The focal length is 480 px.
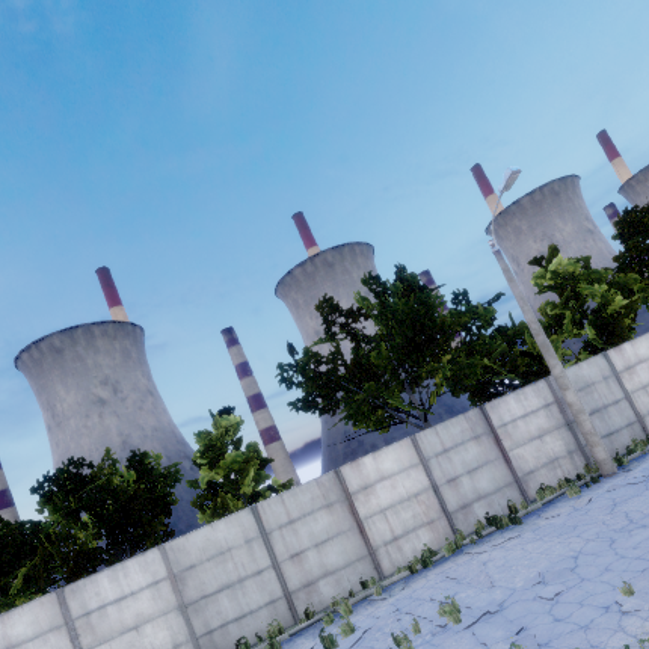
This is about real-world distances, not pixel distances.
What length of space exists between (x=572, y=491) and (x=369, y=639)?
28.2 feet

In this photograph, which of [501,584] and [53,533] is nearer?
[501,584]

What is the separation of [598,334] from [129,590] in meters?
19.9

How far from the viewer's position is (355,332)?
22134 mm

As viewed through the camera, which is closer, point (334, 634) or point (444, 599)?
point (444, 599)

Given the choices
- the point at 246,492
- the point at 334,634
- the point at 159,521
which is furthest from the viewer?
the point at 246,492

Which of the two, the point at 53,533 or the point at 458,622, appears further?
the point at 53,533

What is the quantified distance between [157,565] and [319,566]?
15.8ft

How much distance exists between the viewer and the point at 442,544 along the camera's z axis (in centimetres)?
1507

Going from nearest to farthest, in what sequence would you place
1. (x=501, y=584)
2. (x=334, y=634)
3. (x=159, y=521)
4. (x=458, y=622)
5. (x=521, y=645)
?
(x=521, y=645), (x=458, y=622), (x=501, y=584), (x=334, y=634), (x=159, y=521)

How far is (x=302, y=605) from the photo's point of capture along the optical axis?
44.4 feet

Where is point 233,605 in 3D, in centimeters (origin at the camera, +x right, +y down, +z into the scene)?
(-270, 833, 1315)

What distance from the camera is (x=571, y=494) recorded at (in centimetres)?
1489

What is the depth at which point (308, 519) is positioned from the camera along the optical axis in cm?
1440

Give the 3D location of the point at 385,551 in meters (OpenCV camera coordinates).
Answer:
(1.94, 7.33, 14.62)

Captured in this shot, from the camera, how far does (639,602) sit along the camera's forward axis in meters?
7.50

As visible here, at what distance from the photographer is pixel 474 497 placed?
52.0 ft

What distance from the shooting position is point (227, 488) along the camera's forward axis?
1848 centimetres

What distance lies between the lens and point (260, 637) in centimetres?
1297

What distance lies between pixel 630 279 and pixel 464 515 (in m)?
13.5

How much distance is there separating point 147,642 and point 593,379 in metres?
17.7

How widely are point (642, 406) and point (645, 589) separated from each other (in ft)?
41.0

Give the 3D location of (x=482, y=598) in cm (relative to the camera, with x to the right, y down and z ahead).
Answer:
(347, 608, 999)
